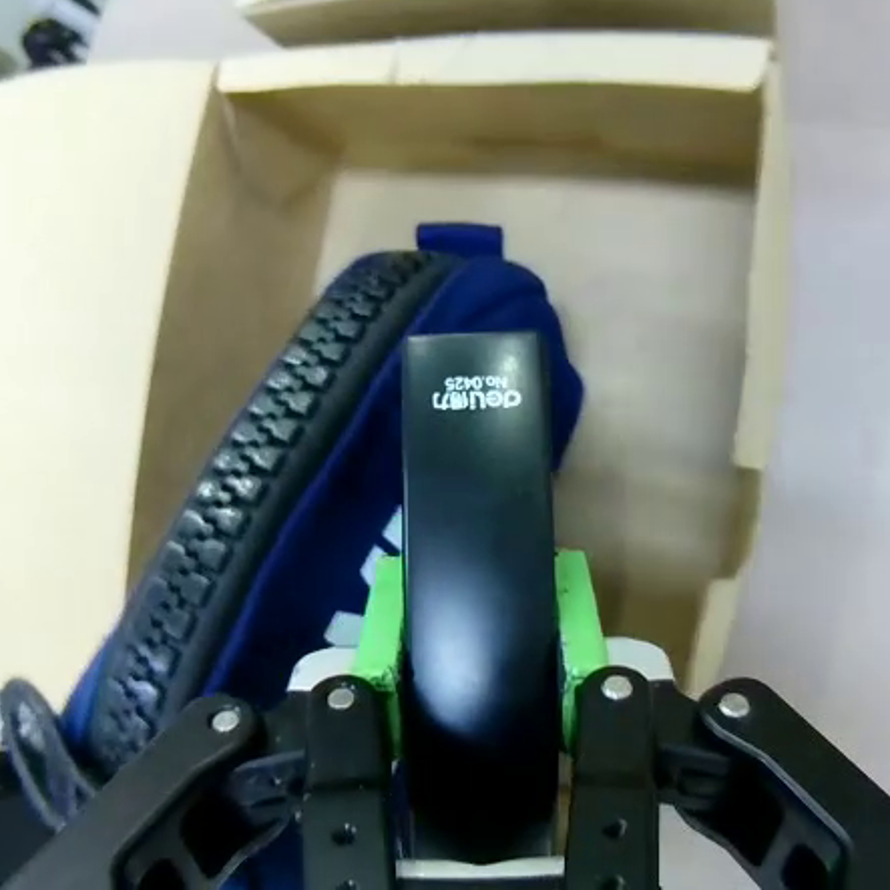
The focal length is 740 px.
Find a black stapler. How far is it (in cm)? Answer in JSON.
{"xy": [481, 527], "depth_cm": 12.5}
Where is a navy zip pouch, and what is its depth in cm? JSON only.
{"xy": [322, 509], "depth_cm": 16.1}
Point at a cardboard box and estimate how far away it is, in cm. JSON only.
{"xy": [39, 366], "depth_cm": 23.4}
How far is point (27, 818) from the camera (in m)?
1.370
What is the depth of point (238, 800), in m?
0.096
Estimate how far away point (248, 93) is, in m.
0.221
